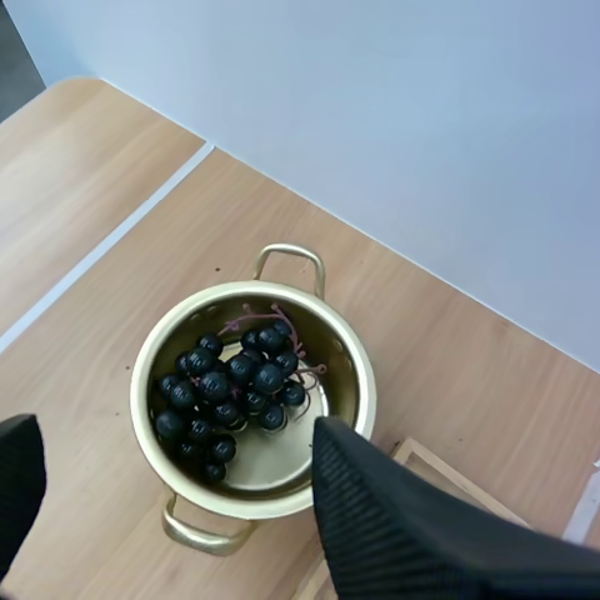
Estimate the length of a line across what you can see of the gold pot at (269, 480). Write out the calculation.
Real size ≈ 16.5 cm
Opposite edges: (147, 461), (356, 335)
Size in the image = √((356 − 147)² + (461 − 335)²) = 244 px
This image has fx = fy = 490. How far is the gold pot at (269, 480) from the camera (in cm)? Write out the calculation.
Distance from the camera = focal length × real size / size in the image = 490 × 16.5 / 244 = 33.1 cm
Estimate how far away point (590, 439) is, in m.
0.372
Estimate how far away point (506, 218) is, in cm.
34.3
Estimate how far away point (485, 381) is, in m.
0.396
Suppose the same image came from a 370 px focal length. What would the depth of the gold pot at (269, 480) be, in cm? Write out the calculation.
Distance from the camera = focal length × real size / size in the image = 370 × 16.5 / 244 = 25.0 cm
